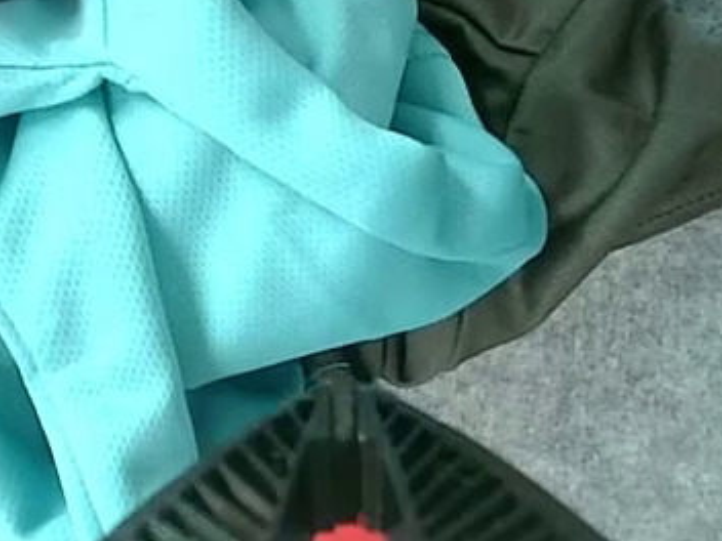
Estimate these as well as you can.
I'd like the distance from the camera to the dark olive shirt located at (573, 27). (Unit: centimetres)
21.0 cm
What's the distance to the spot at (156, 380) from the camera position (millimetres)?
164 mm
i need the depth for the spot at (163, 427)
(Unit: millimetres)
165 mm
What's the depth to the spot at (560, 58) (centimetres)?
21.0 cm
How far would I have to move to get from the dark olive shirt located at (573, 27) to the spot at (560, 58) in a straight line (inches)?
0.3 in
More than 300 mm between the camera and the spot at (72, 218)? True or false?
false
